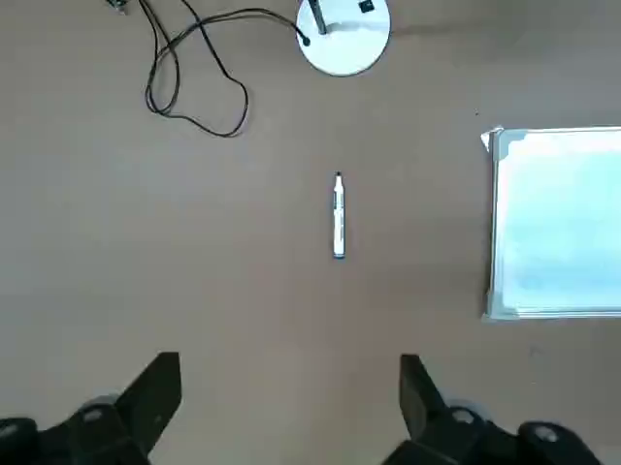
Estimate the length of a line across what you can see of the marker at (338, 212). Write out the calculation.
Real size ≈ 13.7 cm
Endpoints: (338, 171), (338, 258)
Size in pixels = 258 − 171 = 87 px
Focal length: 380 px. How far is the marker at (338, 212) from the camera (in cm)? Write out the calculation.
Depth = focal length × real size / size in pixels = 380 × 13.7 / 87 = 59.8 cm
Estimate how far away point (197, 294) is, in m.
0.63
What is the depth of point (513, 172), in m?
0.57
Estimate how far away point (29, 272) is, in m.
0.65
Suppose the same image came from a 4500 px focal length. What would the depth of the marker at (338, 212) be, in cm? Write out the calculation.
Depth = focal length × real size / size in pixels = 4500 × 13.7 / 87 = 708.6 cm
